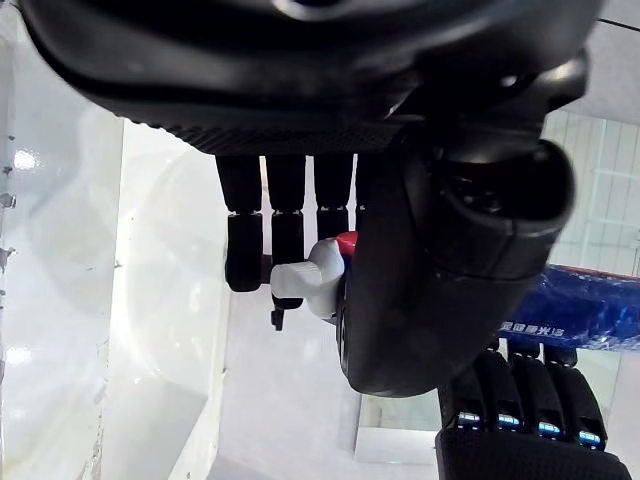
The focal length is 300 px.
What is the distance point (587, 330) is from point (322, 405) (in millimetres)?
629

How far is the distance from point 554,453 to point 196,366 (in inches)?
20.57

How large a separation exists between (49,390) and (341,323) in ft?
0.54

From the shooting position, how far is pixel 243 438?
66.0 cm

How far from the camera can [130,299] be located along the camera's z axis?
1.576ft

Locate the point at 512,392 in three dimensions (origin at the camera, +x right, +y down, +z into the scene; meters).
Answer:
(0.089, 0.069, 0.155)

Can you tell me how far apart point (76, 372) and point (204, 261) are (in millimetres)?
356

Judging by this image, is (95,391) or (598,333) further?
(95,391)

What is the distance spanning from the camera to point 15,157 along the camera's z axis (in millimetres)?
133

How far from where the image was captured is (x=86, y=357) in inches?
7.13

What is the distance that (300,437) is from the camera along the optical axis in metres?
0.67

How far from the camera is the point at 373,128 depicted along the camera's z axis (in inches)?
2.47

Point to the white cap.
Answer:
[307,284]

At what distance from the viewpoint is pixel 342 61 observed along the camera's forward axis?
0.04m

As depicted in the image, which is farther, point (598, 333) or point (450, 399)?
point (450, 399)

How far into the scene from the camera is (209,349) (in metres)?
0.54

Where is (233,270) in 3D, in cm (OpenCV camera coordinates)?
(-4.6, 0.8, 14.3)

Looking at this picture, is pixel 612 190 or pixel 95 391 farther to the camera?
pixel 612 190
